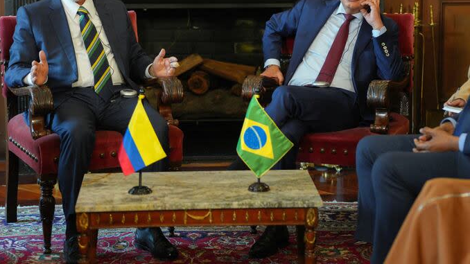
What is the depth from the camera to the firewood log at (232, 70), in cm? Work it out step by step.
Edge pixels: (201, 65), (255, 74)
Real size across the view: about 38.5 cm
Size in pixels = sqrt((255 - 201)^2 + (74 - 65)^2) = 55 px
Focal length: about 710 px
Distance from the camera = focal length * real size / size in pixels = 710 * 38.5 / 55 = 497.0 cm
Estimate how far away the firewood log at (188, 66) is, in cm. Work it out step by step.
Edge pixels: (173, 74), (203, 57)
Real size across the view: about 23.7 cm
Size in pixels = sqrt((203 - 173)^2 + (74 - 57)^2) = 34 px
Distance from the camera = focal length * real size / size in pixels = 710 * 23.7 / 34 = 494.9 cm
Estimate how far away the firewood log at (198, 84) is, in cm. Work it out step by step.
Edge pixels: (198, 70), (198, 95)
Real size across the view: about 17.5 cm
Size in pixels = 95 - 70 = 25 px
Distance from the camera = focal length * real size / size in pixels = 710 * 17.5 / 25 = 497.0 cm
